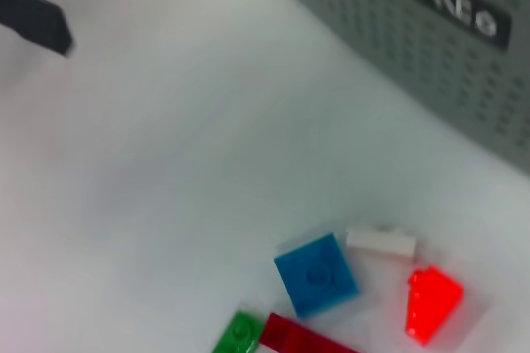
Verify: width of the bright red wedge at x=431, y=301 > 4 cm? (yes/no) no
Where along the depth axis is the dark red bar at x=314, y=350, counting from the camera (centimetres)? roughly 27.6 cm
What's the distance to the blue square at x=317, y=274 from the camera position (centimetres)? roughly 28.3 cm
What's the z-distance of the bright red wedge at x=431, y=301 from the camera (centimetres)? roughly 26.9 cm
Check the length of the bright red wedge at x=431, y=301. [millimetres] roughly 30 mm
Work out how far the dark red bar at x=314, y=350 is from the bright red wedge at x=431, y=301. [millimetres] roughly 58 mm
